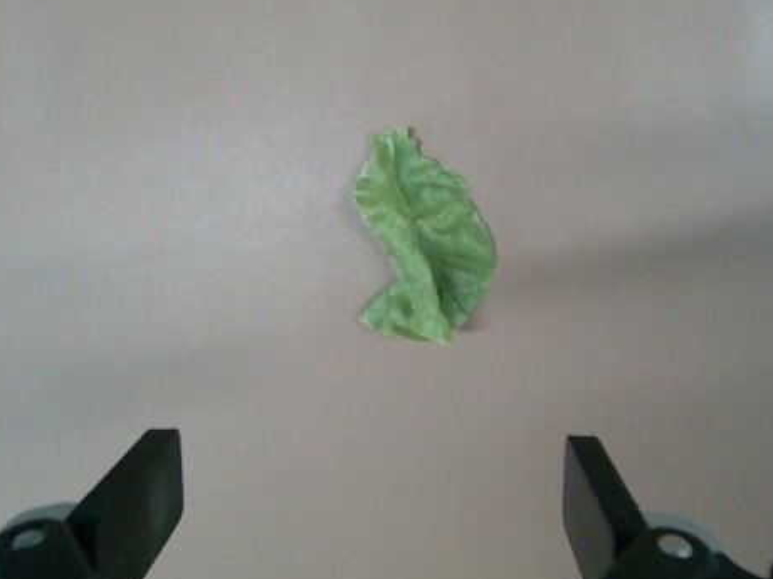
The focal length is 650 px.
Forward gap along the gripper's pointing direction between gripper tips and the leaf?
Answer:
27.5 cm
With respect to the gripper, is the leaf located on the left or on the right?
Answer:
right
